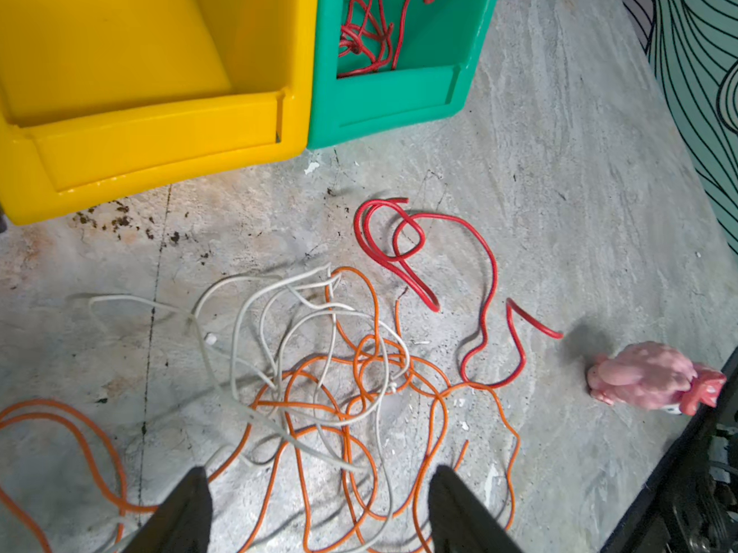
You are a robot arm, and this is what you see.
The gripper backs away from the yellow plastic bin near 115,41 by moving to the right.
Left/right direction to push the small pink plush toy to the yellow plastic bin near 115,41: left.
Left/right direction to push the green plastic bin near 418,93 to the small pink plush toy: right.
The green plastic bin near 418,93 is the target; the vertical direction the small pink plush toy needs to travel in the image is up.
The vertical direction in the picture that takes the small pink plush toy to the yellow plastic bin near 115,41 is up.
